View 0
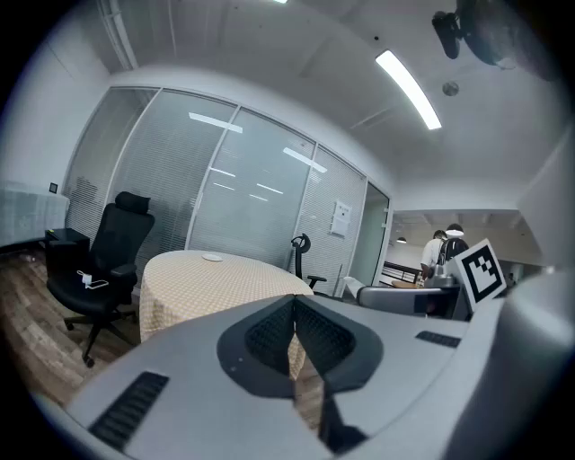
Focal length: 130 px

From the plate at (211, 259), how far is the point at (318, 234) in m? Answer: That's roughly 1.25 m.
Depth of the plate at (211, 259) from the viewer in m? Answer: Depth: 0.87 m.
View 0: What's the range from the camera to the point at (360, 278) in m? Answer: Around 2.24 m.
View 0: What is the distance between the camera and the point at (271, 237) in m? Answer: 1.46 m or so.
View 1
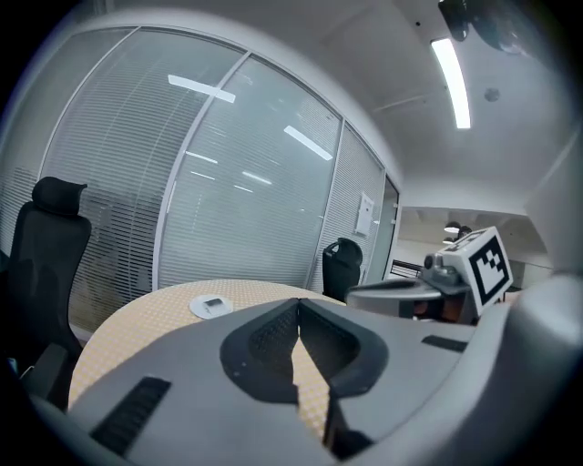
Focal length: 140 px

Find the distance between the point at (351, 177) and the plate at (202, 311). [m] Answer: Roughly 1.52 m in a straight line.
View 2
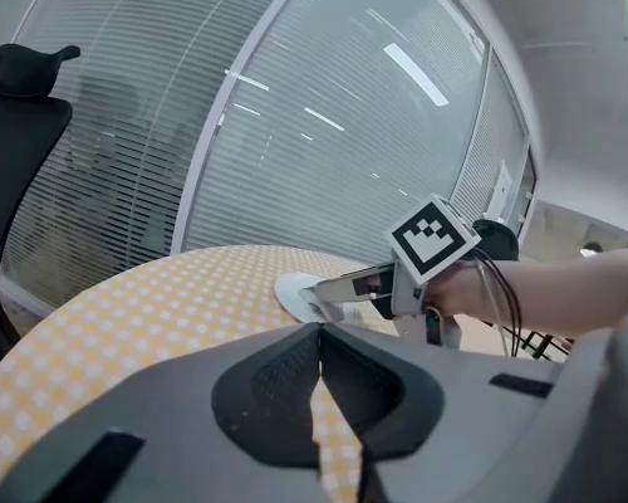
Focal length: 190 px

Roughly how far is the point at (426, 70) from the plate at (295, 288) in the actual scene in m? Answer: My estimate is 0.97 m.
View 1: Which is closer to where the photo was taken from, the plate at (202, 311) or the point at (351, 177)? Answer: Should be the plate at (202, 311).
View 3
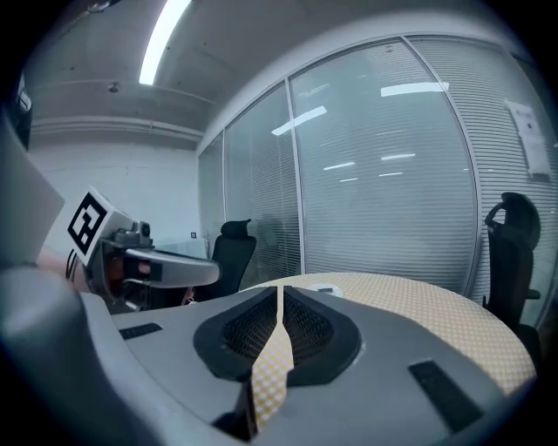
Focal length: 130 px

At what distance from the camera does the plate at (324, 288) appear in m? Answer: Around 0.49 m.
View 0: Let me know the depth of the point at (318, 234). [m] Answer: I'd say 1.70 m.
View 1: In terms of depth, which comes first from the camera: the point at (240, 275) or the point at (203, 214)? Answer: The point at (203, 214) is in front.
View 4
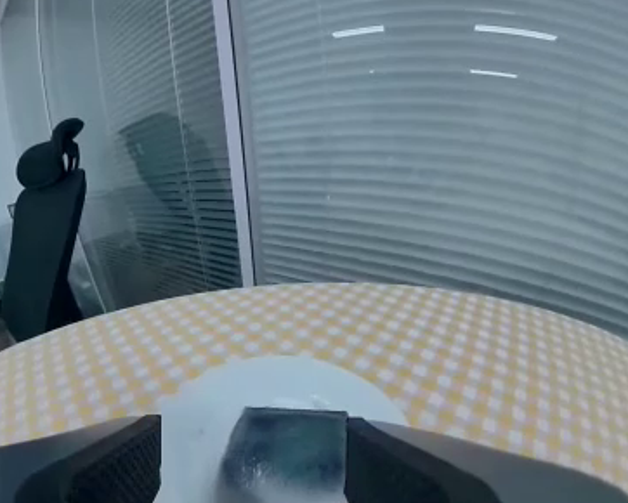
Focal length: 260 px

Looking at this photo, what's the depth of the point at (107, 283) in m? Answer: The point at (107, 283) sits about 1.00 m away.
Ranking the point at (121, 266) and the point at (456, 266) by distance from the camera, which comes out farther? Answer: The point at (121, 266), it's more distant.
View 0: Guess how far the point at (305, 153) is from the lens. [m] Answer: The depth is 1.56 m.
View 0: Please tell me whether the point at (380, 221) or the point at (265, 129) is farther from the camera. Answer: The point at (380, 221) lies farther out.
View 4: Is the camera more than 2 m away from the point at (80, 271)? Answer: No
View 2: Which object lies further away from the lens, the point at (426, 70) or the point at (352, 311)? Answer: The point at (426, 70) is the more distant one.
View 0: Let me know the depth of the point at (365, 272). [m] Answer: It's about 2.28 m away.
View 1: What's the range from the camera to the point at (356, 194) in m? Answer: Depth: 1.37 m.
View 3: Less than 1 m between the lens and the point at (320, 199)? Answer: Yes
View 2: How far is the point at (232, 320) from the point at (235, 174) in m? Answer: Around 0.44 m.
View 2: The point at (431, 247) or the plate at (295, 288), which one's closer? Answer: Pretty sure it's the point at (431, 247).
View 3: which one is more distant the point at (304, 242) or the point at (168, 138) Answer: The point at (168, 138) is the more distant one.
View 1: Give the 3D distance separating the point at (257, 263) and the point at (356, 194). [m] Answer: Close to 1.21 m.
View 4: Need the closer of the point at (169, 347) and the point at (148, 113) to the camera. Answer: Closer: the point at (169, 347)
